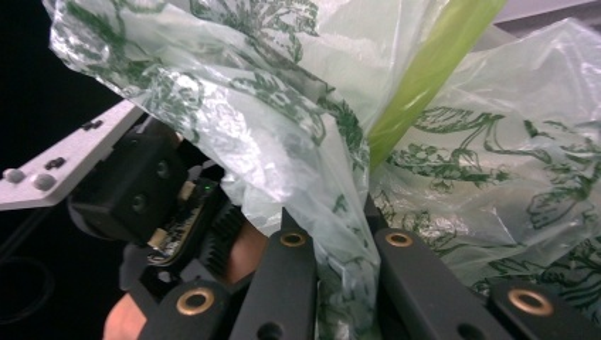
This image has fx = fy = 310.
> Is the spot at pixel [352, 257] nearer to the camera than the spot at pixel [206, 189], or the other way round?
the spot at pixel [352, 257]
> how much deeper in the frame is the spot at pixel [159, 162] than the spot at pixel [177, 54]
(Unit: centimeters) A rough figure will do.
Something like 7 centimeters.
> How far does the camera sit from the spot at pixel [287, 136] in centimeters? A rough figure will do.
Its depth is about 7 centimeters.
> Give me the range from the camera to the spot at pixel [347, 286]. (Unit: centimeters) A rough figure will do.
Close to 7 centimeters.
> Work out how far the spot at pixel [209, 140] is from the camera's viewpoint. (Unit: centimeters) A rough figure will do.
About 7 centimeters.
